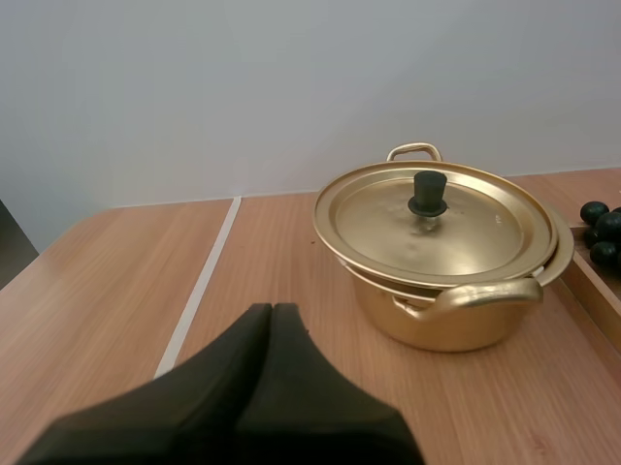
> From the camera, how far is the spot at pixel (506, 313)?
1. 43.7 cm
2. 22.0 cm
2
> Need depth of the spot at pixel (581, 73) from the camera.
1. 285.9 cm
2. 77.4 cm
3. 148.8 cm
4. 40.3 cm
4
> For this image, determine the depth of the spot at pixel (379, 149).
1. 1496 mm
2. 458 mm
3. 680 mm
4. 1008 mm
2
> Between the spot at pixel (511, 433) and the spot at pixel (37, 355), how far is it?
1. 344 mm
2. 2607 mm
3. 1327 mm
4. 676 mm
1
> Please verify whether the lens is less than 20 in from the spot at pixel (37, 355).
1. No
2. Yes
2
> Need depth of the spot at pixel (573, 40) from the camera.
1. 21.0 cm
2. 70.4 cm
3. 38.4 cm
3
